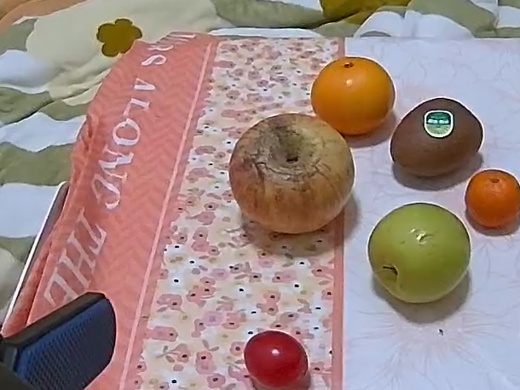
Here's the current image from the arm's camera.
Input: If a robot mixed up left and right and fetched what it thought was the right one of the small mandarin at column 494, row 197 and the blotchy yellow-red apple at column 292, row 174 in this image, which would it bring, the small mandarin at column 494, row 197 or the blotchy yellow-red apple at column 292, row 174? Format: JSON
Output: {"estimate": "the blotchy yellow-red apple"}
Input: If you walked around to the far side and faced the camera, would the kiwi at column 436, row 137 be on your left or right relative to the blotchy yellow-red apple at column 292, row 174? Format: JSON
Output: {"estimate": "left"}
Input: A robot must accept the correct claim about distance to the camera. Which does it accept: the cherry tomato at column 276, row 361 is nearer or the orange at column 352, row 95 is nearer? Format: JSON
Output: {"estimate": "the cherry tomato is nearer"}
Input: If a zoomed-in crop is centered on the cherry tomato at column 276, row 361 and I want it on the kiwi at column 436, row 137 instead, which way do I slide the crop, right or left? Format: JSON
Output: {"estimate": "right"}
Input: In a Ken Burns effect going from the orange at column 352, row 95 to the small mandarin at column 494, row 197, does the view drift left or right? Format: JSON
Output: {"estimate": "right"}
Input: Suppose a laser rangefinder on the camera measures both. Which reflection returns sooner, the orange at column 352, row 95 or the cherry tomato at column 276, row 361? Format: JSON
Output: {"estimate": "the cherry tomato"}
